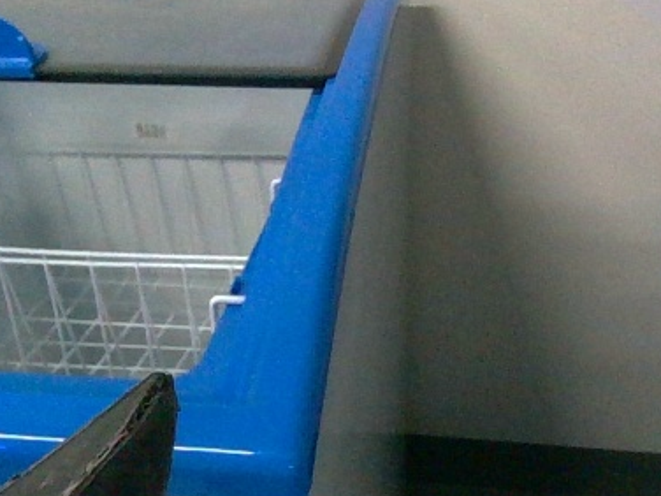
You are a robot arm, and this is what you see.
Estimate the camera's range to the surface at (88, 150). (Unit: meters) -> 0.857 meters
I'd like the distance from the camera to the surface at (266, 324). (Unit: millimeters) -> 280 millimeters
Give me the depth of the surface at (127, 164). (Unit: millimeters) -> 857 millimeters
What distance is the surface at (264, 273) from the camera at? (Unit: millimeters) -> 303 millimeters
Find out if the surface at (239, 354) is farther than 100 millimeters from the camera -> yes
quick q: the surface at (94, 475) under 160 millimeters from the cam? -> yes
